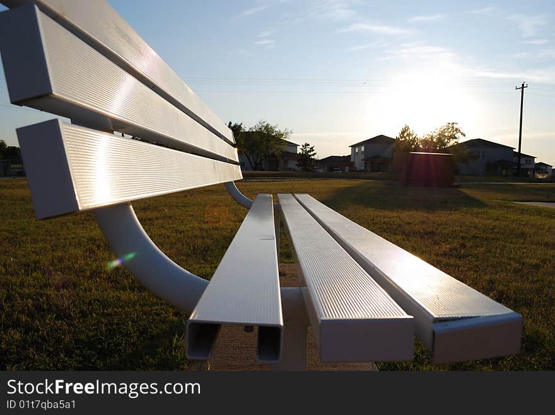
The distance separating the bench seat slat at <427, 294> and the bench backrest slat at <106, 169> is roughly 1.22 metres.
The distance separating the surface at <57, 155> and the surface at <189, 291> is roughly 0.79 metres.
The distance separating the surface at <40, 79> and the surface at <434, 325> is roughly 1.46 metres.
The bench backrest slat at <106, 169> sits 2.07 metres from the camera.
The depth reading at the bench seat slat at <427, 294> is 2.00 metres.
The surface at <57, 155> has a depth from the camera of 1.82 metres.
